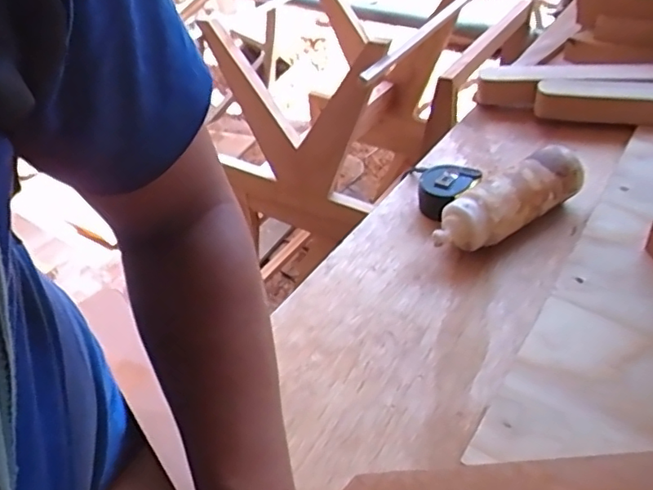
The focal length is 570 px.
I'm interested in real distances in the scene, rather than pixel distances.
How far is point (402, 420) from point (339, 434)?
0.05 meters

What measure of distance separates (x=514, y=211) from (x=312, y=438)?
0.31 m

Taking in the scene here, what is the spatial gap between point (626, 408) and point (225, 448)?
1.058 feet

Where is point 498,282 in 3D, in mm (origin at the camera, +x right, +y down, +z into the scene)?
(179, 39, 595)

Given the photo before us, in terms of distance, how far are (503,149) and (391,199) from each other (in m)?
0.20

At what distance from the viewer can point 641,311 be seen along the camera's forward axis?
1.726 ft

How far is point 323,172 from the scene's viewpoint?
4.269 ft

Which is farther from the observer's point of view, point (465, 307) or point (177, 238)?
point (465, 307)

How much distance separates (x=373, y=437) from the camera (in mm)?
467

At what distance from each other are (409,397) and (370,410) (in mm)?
35

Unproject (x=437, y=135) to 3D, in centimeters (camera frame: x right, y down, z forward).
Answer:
(19.9, -19.5, 102.2)

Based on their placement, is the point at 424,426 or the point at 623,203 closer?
the point at 424,426

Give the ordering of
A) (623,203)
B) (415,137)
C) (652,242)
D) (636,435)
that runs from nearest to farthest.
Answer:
(636,435) → (652,242) → (623,203) → (415,137)

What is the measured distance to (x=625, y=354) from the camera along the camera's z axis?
49.1cm

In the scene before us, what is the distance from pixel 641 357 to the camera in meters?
0.49

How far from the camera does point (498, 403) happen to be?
1.569ft

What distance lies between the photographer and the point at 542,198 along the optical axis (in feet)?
2.04

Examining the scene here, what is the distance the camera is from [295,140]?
51.72 inches

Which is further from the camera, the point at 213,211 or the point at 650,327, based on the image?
the point at 650,327

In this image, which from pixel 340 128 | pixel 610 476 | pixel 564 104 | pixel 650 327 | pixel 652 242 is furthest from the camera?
pixel 340 128

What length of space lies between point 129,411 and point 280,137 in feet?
3.02

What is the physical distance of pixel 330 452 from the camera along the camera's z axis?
0.47m

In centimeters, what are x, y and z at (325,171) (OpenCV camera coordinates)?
(-0.3, -16.8, 129.9)
